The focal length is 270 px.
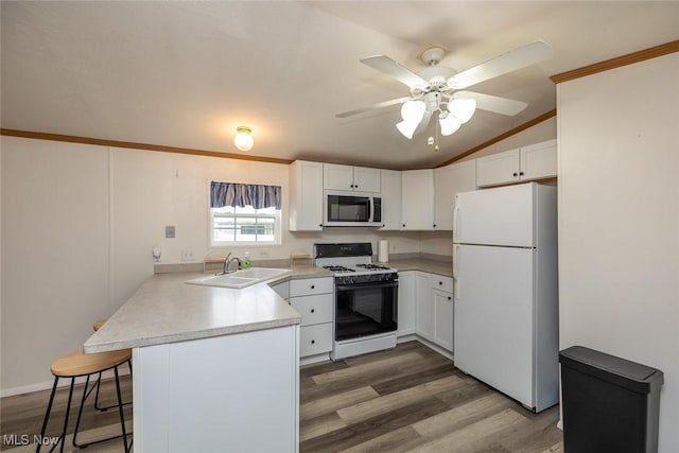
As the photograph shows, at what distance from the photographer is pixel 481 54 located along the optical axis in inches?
70.0

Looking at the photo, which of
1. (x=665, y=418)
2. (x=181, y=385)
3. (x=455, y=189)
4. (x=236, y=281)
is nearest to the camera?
(x=181, y=385)

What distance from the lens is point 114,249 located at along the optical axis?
8.70 feet

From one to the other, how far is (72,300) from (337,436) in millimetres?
2652

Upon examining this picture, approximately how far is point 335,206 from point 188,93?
1838mm

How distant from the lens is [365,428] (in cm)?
196

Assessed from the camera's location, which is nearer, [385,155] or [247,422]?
[247,422]

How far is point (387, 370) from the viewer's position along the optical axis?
8.99 feet

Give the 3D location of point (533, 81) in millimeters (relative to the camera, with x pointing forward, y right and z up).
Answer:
(2115, 1498, 1124)

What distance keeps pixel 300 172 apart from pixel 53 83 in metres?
2.02

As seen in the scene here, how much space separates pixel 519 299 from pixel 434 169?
1991 millimetres

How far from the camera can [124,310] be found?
1.61 meters

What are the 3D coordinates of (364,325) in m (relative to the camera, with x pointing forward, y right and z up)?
(3.08, 0.28, -1.11)

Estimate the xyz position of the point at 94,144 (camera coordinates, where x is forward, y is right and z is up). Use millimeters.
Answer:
(2588, -2314, 773)

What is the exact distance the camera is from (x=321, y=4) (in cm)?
141

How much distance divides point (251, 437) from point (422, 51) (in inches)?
95.9

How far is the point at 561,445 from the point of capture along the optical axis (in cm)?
182

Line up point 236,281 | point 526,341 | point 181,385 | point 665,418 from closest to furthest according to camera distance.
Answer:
point 181,385
point 665,418
point 526,341
point 236,281

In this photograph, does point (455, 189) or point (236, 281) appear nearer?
point (236, 281)

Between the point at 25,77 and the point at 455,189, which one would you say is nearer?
the point at 25,77

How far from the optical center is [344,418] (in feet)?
6.77

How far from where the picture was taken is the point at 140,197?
2754mm

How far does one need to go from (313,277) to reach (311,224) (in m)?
0.67
